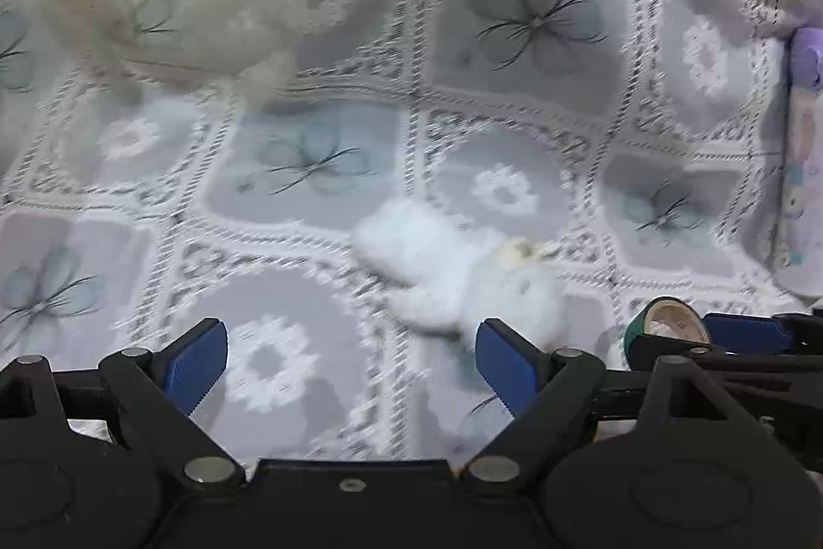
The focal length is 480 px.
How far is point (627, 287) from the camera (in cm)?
24.2
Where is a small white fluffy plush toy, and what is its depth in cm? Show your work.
Location: (459, 278)
Edge pixels: (441, 332), (479, 231)
Apparent span = sqrt((479 - 441)^2 + (332 - 231)^2) = 108 px
Physical span ≈ 4.8 cm
Depth = focal length * physical span / apparent span = 480 * 4.8 / 108 = 21.3 cm
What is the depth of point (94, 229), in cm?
23.2
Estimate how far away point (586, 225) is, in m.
0.272
